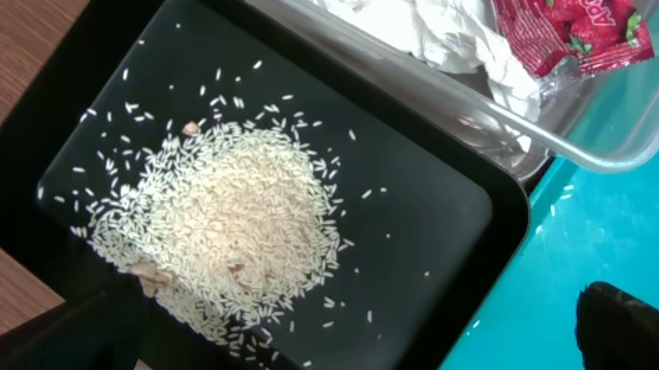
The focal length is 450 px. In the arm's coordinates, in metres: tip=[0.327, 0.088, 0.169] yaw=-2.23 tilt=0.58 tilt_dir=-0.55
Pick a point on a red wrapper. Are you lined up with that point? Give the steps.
Red wrapper: at (567, 14)
Where the gripper would land: (383, 233)
Offset right in the image: about 0.088 m
Offset up in the image: about 0.106 m
Image right, in the arm's axes = (cos(yaw), sin(yaw)) = (cos(-2.23), sin(-2.23)) = (-0.612, -0.790)
Image up, in the arm's axes = (-sin(yaw), cos(yaw)) = (0.790, -0.612)
Move = offset right * image right + offset up * image up = 0.088 * (-0.612, -0.790) + 0.106 * (0.790, -0.612) = (0.030, -0.134) m
Target = tip + move = (0.327, 0.088) + (0.030, -0.134) = (0.357, -0.046) m
Distance to move = sqrt(0.030^2 + (-0.134)^2) = 0.137 m
Lined up (within 0.02 m)? 0.137 >= 0.02, so no
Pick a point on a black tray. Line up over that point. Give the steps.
Black tray: at (451, 213)
Where the gripper would land: (383, 233)
Offset right in the image: about 0.039 m
Offset up in the image: about 0.011 m
Image right, in the arm's axes = (cos(yaw), sin(yaw)) = (cos(-2.23), sin(-2.23)) = (-0.612, -0.790)
Image up, in the arm's axes = (-sin(yaw), cos(yaw)) = (0.790, -0.612)
Move = offset right * image right + offset up * image up = 0.039 * (-0.612, -0.790) + 0.011 * (0.790, -0.612) = (-0.015, -0.038) m
Target = tip + move = (0.327, 0.088) + (-0.015, -0.038) = (0.312, 0.050) m
Distance to move = sqrt((-0.015)^2 + (-0.038)^2) = 0.041 m
Already lined up (within 0.02 m)? 0.041 >= 0.02, so no
